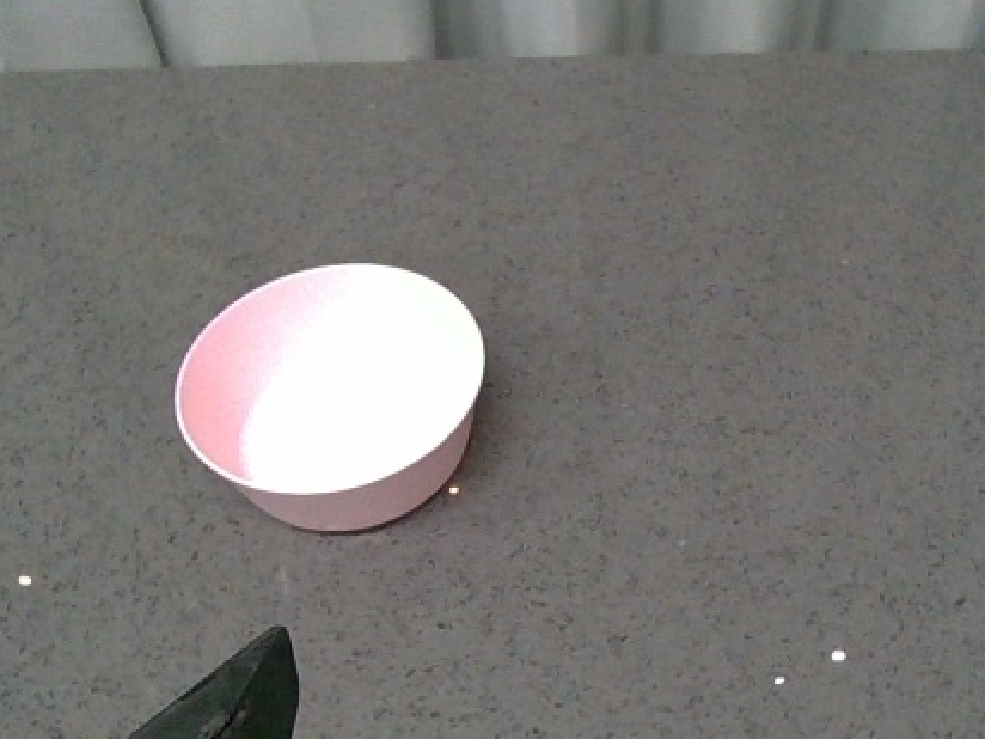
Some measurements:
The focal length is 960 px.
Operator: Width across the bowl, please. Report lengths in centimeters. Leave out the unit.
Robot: 11.9
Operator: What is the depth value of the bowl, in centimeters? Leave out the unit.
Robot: 42.6
